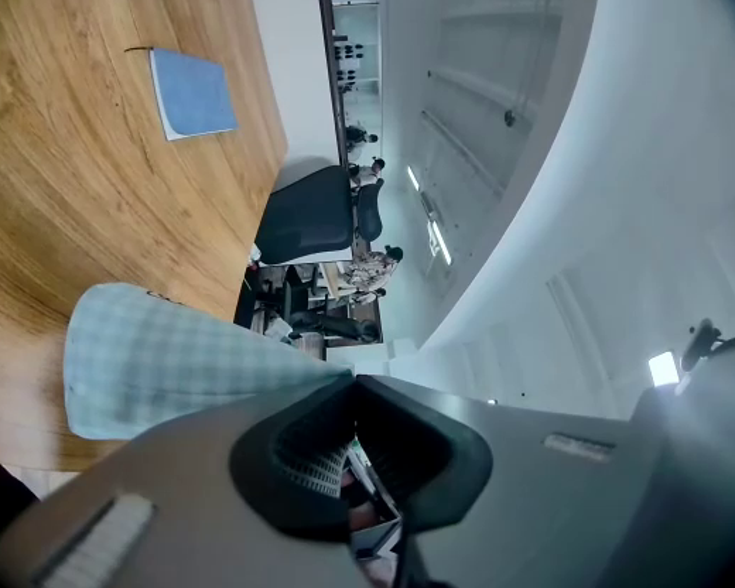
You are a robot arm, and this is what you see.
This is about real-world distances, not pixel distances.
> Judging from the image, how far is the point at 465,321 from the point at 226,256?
332.8 cm.
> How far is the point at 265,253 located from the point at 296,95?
76.0 cm.
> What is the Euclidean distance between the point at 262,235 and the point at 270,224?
8.4 cm.
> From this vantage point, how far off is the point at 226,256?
37.3 cm.
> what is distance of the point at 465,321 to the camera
314.0 cm.
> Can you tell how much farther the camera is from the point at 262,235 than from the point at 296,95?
39.5 cm.
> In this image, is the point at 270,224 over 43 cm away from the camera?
Yes.
